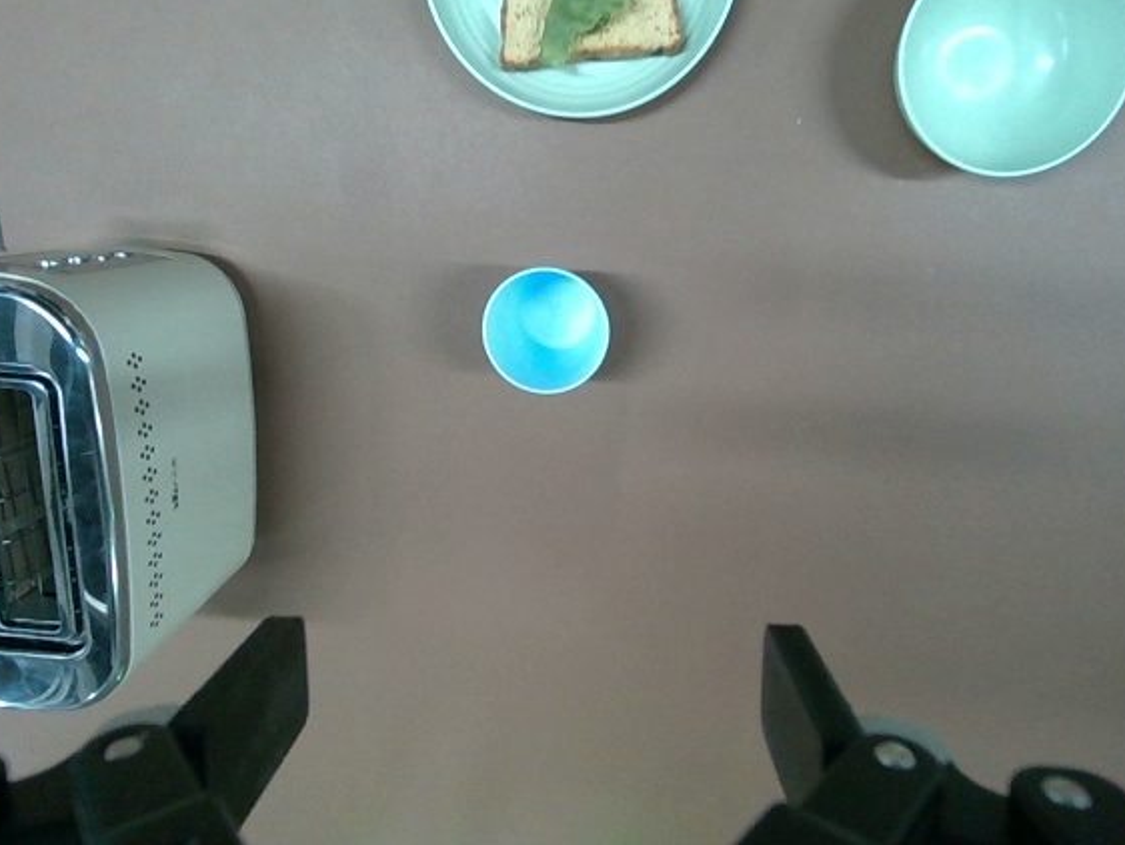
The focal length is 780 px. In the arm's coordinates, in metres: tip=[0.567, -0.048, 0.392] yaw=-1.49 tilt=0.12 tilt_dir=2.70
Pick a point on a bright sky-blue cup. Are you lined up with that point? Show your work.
Bright sky-blue cup: pixel (545, 325)
Where the gripper would land: (603, 354)
Offset right in the image ≈ -0.040 m
Offset up in the image ≈ 0.022 m
Image right, in the arm's axes = (cos(yaw), sin(yaw)) = (cos(-1.49), sin(-1.49)) = (0.081, -0.997)
Image up, in the arm's axes = (-sin(yaw), cos(yaw)) = (0.997, 0.081)
Move = offset right * image right + offset up * image up = -0.040 * (0.081, -0.997) + 0.022 * (0.997, 0.081) = (0.019, 0.042) m
Target = tip + move = (0.567, -0.048) + (0.019, 0.042) = (0.586, -0.006) m
Distance to move = sqrt(0.019^2 + 0.042^2) = 0.046 m
Lined up (within 0.02 m)? 0.046 >= 0.02, so no
